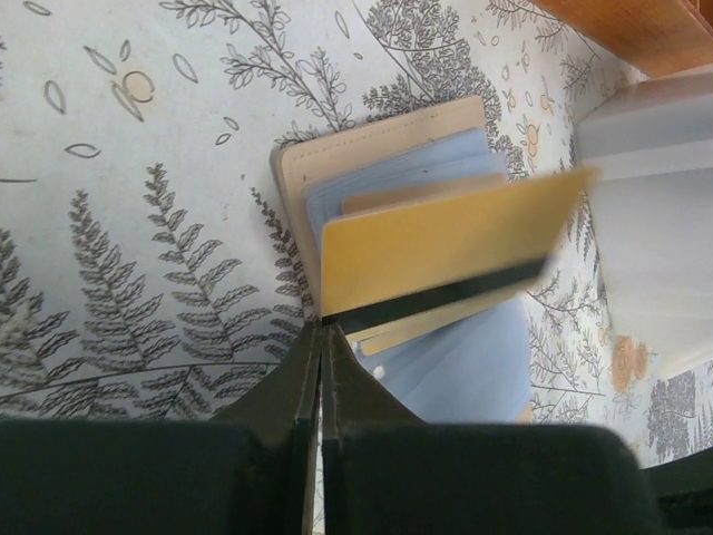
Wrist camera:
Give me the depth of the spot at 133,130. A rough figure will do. 0.11 m
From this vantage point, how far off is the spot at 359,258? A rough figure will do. 0.13 m
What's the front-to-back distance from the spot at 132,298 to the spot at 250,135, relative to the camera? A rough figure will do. 0.02 m
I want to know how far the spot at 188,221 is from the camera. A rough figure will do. 0.12 m
